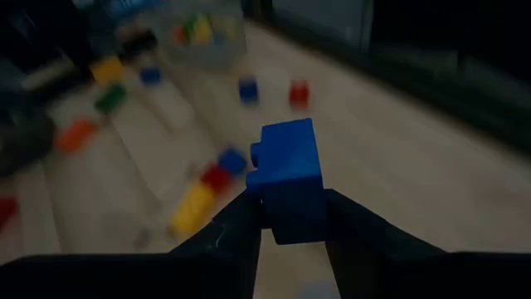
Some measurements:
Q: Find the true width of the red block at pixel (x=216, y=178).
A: Around 0.038 metres, I'd say.
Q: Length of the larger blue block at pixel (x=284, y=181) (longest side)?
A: Around 0.045 metres long.
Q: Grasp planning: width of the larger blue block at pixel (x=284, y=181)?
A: I'd estimate 0.024 metres.
